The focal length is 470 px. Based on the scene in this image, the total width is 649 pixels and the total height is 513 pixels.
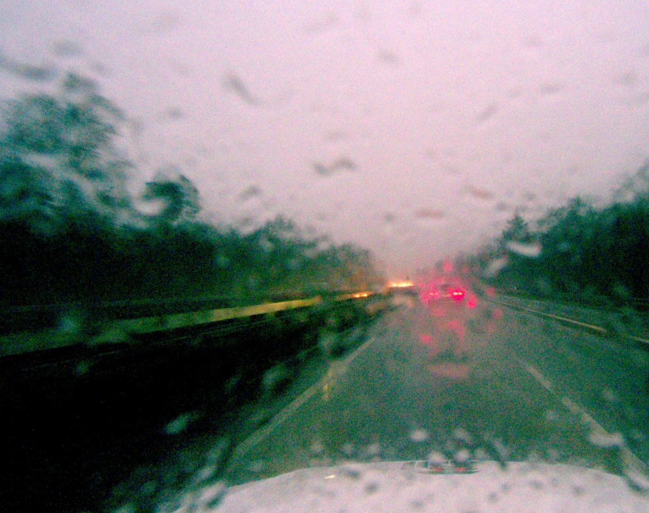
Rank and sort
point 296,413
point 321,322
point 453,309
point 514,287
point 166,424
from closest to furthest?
point 166,424 → point 296,413 → point 321,322 → point 453,309 → point 514,287

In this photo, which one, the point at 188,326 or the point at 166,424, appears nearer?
the point at 166,424

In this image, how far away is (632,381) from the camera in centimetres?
620

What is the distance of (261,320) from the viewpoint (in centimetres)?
1028

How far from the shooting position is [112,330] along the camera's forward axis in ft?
20.9

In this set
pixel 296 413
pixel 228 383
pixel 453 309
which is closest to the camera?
pixel 296 413

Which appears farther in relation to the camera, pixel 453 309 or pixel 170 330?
pixel 453 309

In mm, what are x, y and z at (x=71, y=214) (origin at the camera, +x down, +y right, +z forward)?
(-3634, -22450, 50345)

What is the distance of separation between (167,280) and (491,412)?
18.7ft

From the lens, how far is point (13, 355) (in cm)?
516

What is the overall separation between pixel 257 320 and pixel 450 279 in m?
14.0

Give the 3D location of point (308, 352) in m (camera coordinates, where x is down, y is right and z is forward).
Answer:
(2.11, -0.30, 10.70)

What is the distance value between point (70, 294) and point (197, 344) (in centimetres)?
4325

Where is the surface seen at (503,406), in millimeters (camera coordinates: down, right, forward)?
(1816, 2187, 5373)

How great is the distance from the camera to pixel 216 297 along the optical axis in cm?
945

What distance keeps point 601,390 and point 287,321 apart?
7.00 meters

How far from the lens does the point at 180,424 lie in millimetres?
5555

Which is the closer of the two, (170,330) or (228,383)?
(228,383)

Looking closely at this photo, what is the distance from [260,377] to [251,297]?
2762 mm

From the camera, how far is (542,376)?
22.8 ft

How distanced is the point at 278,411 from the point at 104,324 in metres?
2.39

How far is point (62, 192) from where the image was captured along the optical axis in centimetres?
5061

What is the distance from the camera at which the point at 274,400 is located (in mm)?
6553
